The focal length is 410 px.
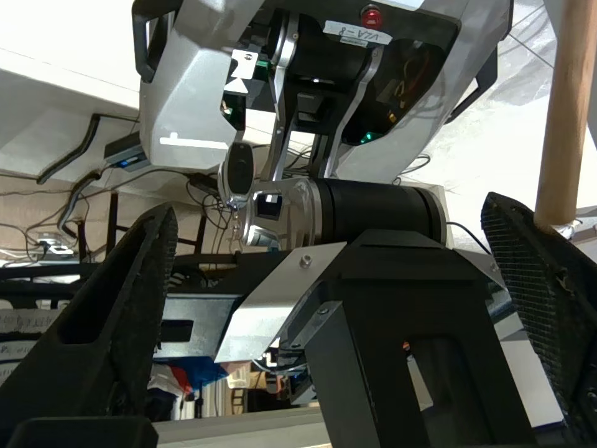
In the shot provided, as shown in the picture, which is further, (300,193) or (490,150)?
(490,150)

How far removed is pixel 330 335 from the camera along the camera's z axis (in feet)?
1.25

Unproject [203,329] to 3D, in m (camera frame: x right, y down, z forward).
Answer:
(-0.087, 0.096, 0.365)

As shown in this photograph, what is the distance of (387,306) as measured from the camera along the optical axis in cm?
36.5

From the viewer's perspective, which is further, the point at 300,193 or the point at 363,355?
the point at 300,193

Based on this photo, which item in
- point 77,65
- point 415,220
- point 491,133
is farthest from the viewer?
point 491,133

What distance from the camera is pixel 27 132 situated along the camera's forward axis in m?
1.09

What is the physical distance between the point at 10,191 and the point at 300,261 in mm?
1454

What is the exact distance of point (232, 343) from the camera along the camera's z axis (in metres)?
0.38

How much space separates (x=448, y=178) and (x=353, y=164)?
2.370 ft

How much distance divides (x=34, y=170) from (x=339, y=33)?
1152mm

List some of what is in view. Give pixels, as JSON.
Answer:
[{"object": "chopsticks", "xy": [562, 124]}]

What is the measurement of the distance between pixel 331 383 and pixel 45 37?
86.7cm

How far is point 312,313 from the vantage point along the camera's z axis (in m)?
0.37

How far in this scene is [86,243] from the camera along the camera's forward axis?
70.40 inches

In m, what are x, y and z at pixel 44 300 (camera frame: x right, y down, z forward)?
(-0.194, 0.059, 0.303)

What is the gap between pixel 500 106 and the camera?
1080 millimetres

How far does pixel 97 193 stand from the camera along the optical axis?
56.59 inches
